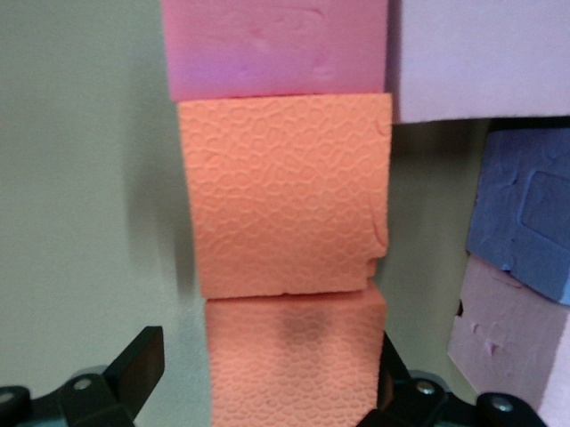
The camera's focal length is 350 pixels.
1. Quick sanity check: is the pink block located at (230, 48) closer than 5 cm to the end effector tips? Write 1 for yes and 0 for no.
0
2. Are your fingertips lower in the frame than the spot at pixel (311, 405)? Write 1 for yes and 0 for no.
0
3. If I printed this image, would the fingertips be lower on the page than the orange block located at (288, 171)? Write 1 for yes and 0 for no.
1
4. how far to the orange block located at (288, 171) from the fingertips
101 mm
